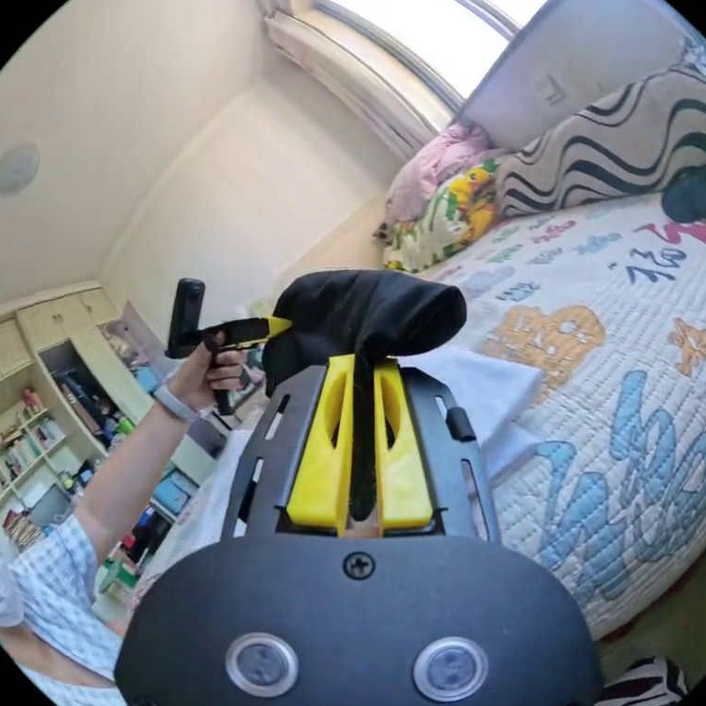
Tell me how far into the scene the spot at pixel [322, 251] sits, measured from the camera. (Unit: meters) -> About 2.284 m
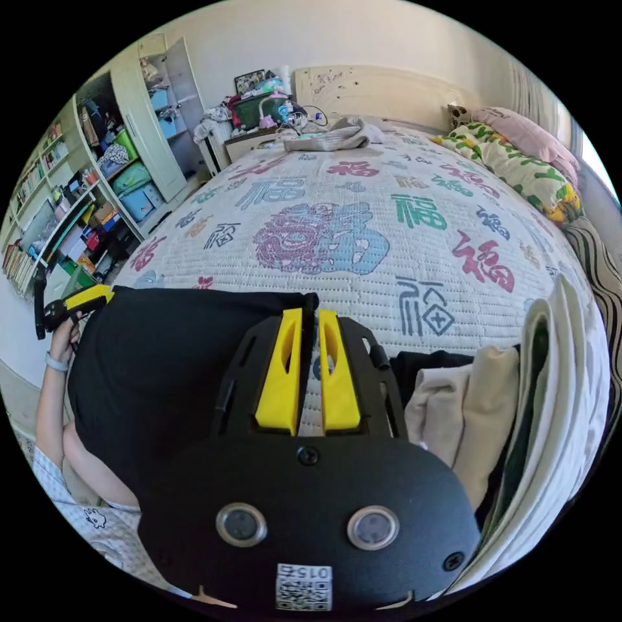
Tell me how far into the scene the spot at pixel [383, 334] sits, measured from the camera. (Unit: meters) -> About 0.170 m
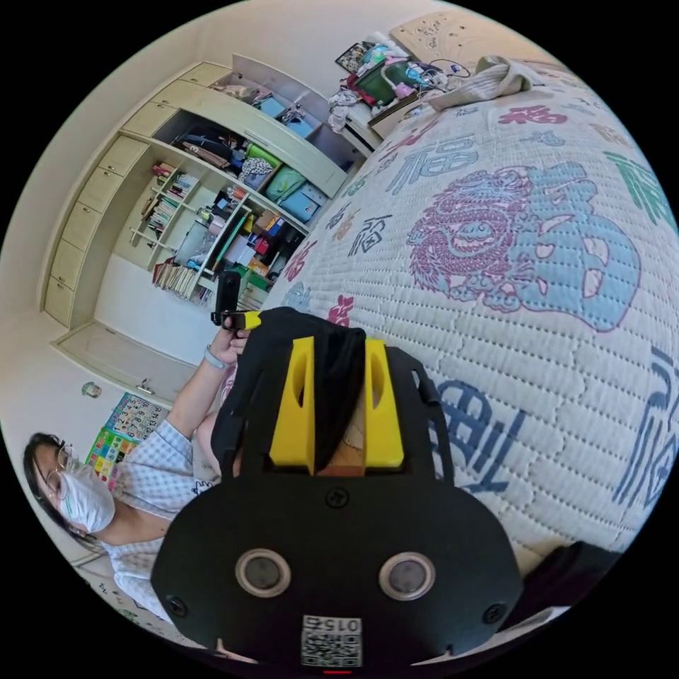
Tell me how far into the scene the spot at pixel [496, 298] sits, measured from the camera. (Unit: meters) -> About 0.096 m
